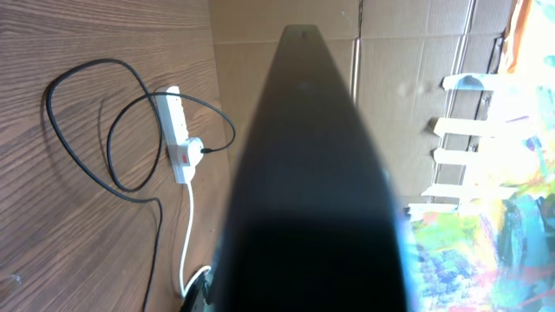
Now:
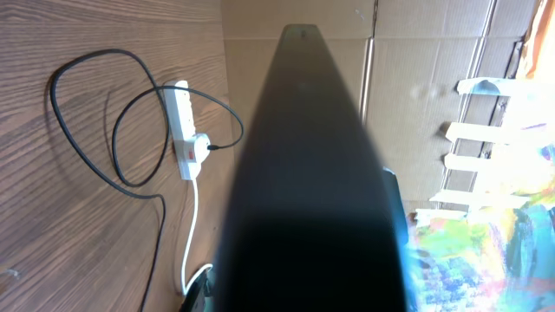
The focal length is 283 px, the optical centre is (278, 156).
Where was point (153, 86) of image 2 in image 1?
[144, 93]
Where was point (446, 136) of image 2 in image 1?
[434, 131]
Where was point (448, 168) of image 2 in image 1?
[438, 162]
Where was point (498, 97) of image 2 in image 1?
[482, 92]
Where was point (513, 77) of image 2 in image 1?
[496, 72]
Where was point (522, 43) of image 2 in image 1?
[502, 39]
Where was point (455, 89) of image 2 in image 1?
[441, 85]
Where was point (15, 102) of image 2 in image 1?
[12, 113]
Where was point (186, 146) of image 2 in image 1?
[180, 151]
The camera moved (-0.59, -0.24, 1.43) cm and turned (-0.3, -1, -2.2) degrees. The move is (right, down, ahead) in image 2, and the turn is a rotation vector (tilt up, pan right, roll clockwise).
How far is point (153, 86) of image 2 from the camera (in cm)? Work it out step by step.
Same point in image 1: (144, 93)
Lens distortion: small
Without the rotation = (144, 93) rotated by (0.3, 1, 2.2) degrees = (152, 87)
Shift in x = 152 - 153 = -1 px, too small to triangulate
Depth ~ 48.1 cm
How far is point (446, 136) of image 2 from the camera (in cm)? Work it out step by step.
Same point in image 1: (434, 131)
Lens distortion: small
Without the rotation = (434, 131) rotated by (0.3, 1, 2.2) degrees = (441, 135)
Shift in x = 441 - 446 = -5 px, too small to triangulate
Depth ~ 89.8 cm
